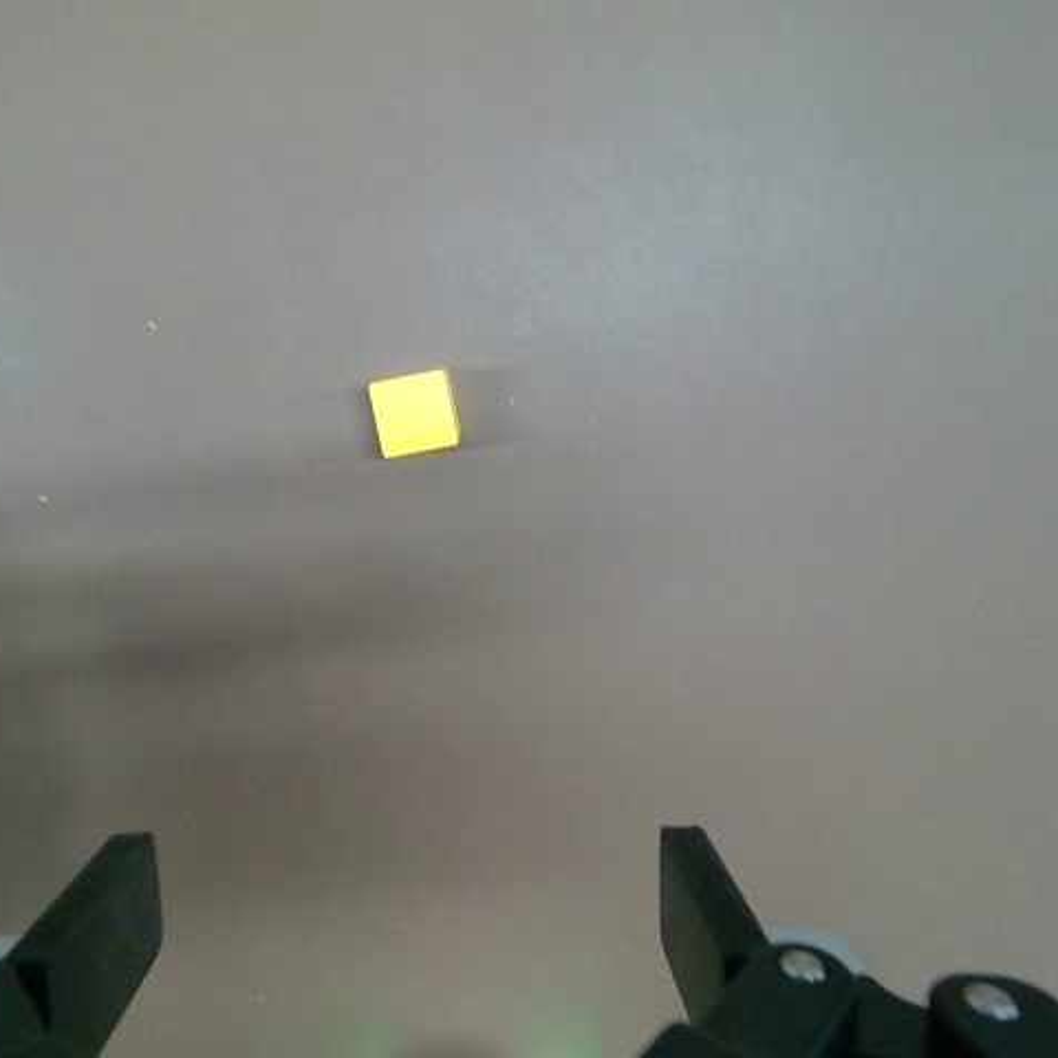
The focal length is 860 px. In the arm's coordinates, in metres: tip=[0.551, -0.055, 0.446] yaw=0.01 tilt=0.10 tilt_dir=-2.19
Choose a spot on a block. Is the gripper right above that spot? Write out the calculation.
Block: at (411, 415)
Where the gripper would land: (483, 490)
Offset right in the image ≈ -0.045 m
Offset up in the image ≈ 0.054 m
Image right, in the arm's axes = (cos(yaw), sin(yaw)) = (cos(0.01), sin(0.01)) = (1.000, 0.010)
Image up, in the arm's axes = (-sin(yaw), cos(yaw)) = (-0.010, 1.000)
Move = offset right × image right + offset up × image up = -0.045 × (1.000, 0.010) + 0.054 × (-0.010, 1.000) = (-0.046, 0.054) m
Target = tip + move = (0.551, -0.055) + (-0.046, 0.054) = (0.505, -0.001) m
Length of the move = √((-0.046)² + 0.054²) = 0.071 m
Lined up (within 0.02 m)? 0.071 ≥ 0.02, so no
